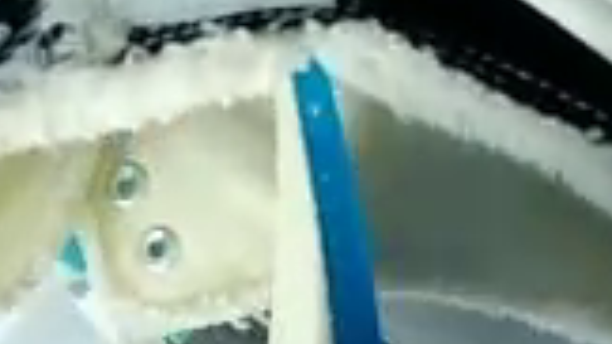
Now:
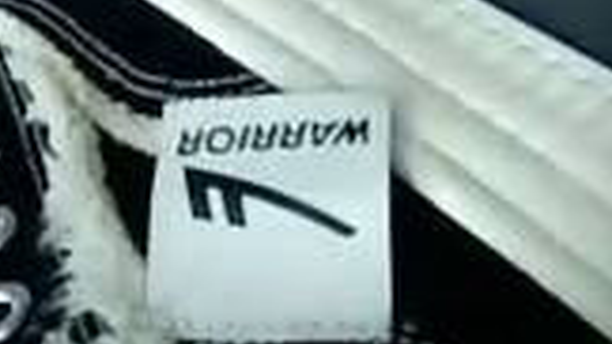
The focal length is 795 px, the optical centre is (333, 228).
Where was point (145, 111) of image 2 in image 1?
out of view
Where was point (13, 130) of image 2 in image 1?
out of view
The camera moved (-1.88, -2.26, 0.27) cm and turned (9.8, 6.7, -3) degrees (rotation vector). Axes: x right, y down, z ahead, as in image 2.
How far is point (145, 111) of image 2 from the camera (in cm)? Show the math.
Match in image 1: out of view, so can't triangulate
Depth by eye ≈ 12.9 cm
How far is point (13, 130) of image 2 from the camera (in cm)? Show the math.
Match in image 1: out of view, so can't triangulate
Depth by eye ≈ 13.8 cm
